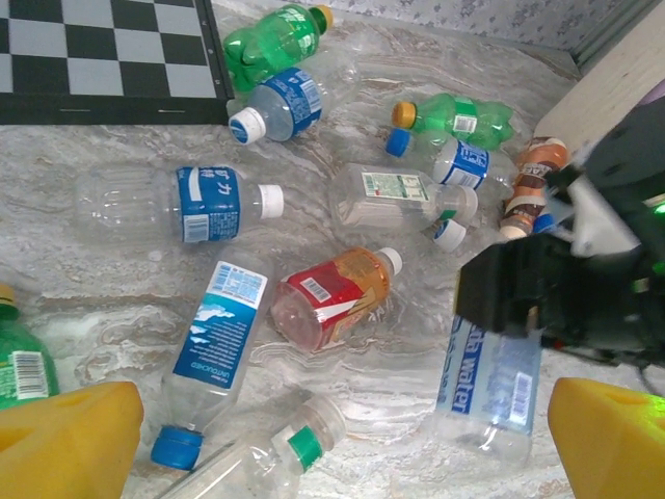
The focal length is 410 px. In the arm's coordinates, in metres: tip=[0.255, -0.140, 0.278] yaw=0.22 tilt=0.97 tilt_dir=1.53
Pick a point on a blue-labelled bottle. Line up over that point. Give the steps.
Blue-labelled bottle: pixel (202, 382)
Going straight down, the gripper lands at: (226, 440)
Offset right in the image: about -0.023 m
Offset up in the image: about 0.035 m
Image right, in the arm's axes = (cos(yaw), sin(yaw)) = (cos(0.22), sin(0.22)) = (0.976, 0.218)
Image up, in the arm's axes = (-sin(yaw), cos(yaw)) = (-0.218, 0.976)
Move = offset right * image right + offset up * image up = -0.023 * (0.976, 0.218) + 0.035 * (-0.218, 0.976) = (-0.030, 0.029) m
Goal = tip + move = (0.255, -0.140) + (-0.030, 0.029) = (0.225, -0.111) m
Length of the move = sqrt((-0.030)^2 + 0.029^2) = 0.042 m
Lined up before moving (within 0.02 m)? 0.042 >= 0.02, so no
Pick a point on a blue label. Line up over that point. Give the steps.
Blue label: pixel (209, 189)
Going straight down, the gripper lands at: (226, 440)
Offset right in the image: about -0.040 m
Offset up in the image: about 0.179 m
Image right, in the arm's axes = (cos(yaw), sin(yaw)) = (cos(0.22), sin(0.22)) = (0.976, 0.218)
Image up, in the arm's axes = (-sin(yaw), cos(yaw)) = (-0.218, 0.976)
Move = offset right * image right + offset up * image up = -0.040 * (0.976, 0.218) + 0.179 * (-0.218, 0.976) = (-0.078, 0.166) m
Goal = tip + move = (0.255, -0.140) + (-0.078, 0.166) = (0.177, 0.026) m
Length of the move = sqrt((-0.078)^2 + 0.166^2) = 0.183 m
Lined up before moving (within 0.02 m)? 0.183 >= 0.02, so no
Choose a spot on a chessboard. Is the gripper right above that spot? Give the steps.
Chessboard: pixel (84, 61)
Going straight down, the gripper lands at: (226, 440)
Offset right in the image: about -0.164 m
Offset up in the image: about 0.298 m
Image right, in the arm's axes = (cos(yaw), sin(yaw)) = (cos(0.22), sin(0.22)) = (0.976, 0.218)
Image up, in the arm's axes = (-sin(yaw), cos(yaw)) = (-0.218, 0.976)
Move = offset right * image right + offset up * image up = -0.164 * (0.976, 0.218) + 0.298 * (-0.218, 0.976) = (-0.225, 0.255) m
Goal = tip + move = (0.255, -0.140) + (-0.225, 0.255) = (0.030, 0.115) m
Length of the move = sqrt((-0.225)^2 + 0.255^2) = 0.340 m
Lined up (within 0.02 m)? 0.340 >= 0.02, so no
